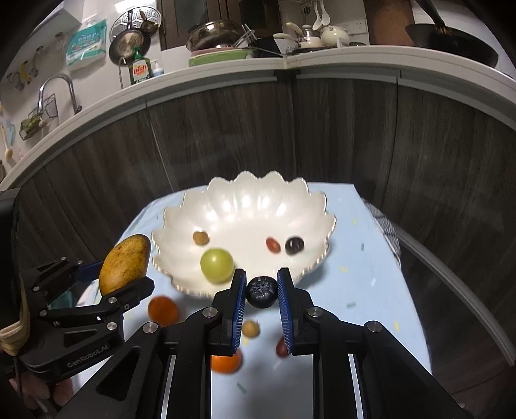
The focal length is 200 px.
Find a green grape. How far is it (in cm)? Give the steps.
Pixel: (217, 265)
Opposite edges: (200, 266), (235, 266)
Span in pixels = 235 − 200 = 35 px
Real span ≈ 4.8 cm
Distance = focal length × real span ÷ span in pixels = 200 × 4.8 ÷ 35 = 27.4 cm
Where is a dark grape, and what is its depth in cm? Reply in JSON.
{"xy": [294, 246], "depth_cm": 29.0}
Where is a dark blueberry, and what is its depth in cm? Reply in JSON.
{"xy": [262, 292], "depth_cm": 10.7}
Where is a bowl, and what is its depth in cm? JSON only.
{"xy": [245, 200], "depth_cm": 40.2}
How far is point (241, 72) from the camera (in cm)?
45.0
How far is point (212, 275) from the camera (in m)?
0.257
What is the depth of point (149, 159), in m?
0.485
